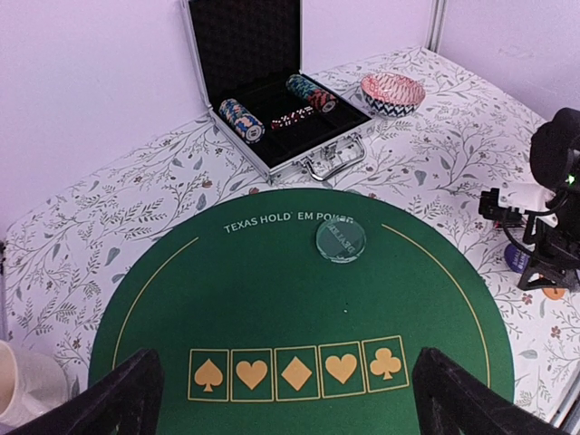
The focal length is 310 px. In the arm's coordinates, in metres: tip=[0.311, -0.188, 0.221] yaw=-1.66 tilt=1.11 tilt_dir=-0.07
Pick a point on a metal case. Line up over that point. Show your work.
Metal case: at (333, 156)
Spot straight below the gripper: (298, 402)
Gap right in the image: about 0.058 m
Gap up in the image: about 0.331 m
Image right, in the arm's axes = (cos(yaw), sin(yaw)) = (cos(-1.66), sin(-1.66)) = (-0.089, -0.996)
Image up, in the arm's axes = (-sin(yaw), cos(yaw)) = (0.996, -0.089)
Move = gap right * image right + gap up * image up = 0.058 * (-0.089, -0.996) + 0.331 * (0.996, -0.089) = (0.325, -0.087) m
Target = tip + move = (0.311, -0.188) + (0.325, -0.087) = (0.636, -0.275) m
Length of the move = sqrt(0.325^2 + (-0.087)^2) = 0.336 m
Lined up before the move (within 0.02 m)? 0.336 >= 0.02, so no
